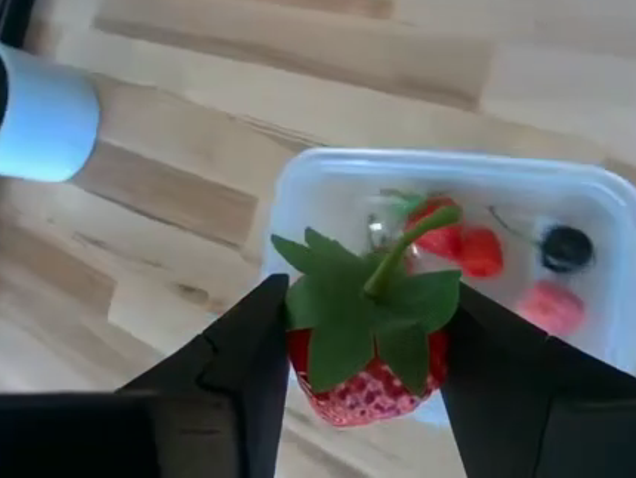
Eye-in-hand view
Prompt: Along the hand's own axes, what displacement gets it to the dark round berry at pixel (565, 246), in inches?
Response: right 4.3 inches, down 1.6 inches, forward 4.8 inches

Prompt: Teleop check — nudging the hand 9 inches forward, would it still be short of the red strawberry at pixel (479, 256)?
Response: no

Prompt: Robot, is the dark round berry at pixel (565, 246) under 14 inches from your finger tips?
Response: yes

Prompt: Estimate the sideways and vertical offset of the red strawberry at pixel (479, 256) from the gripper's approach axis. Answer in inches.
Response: right 2.8 inches, down 2.0 inches

